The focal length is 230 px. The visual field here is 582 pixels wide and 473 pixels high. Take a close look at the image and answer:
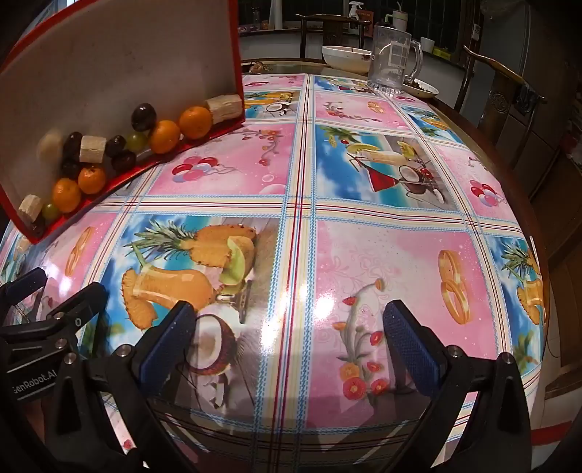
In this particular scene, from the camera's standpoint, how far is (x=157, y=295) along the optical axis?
115mm

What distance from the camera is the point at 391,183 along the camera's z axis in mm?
173

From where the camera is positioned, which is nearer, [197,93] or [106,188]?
[106,188]

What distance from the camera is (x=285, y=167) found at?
183 mm

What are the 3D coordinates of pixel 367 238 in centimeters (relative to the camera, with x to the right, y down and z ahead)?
(4.9, 0.1, 13.9)

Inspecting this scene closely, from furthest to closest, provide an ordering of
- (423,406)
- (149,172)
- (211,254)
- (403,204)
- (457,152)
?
(457,152)
(149,172)
(403,204)
(211,254)
(423,406)

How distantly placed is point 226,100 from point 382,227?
20.3cm

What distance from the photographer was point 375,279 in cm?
12.2

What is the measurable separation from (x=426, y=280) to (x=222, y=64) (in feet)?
0.92

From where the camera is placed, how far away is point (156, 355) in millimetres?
64

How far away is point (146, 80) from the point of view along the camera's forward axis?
0.15 m

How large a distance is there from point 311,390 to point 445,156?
0.888 feet

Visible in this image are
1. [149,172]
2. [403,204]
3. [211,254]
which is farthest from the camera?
[149,172]

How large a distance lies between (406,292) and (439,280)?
2.9cm

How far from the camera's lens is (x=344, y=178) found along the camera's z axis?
0.573 feet

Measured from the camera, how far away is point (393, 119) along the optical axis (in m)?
0.26

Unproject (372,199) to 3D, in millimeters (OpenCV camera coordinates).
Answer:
(62, -28, 161)

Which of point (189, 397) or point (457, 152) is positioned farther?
point (457, 152)

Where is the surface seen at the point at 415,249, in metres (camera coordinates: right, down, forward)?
(0.083, 0.008, 0.134)

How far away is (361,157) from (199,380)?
0.21 metres

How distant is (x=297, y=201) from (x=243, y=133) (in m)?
0.12

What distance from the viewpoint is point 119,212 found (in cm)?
15.8
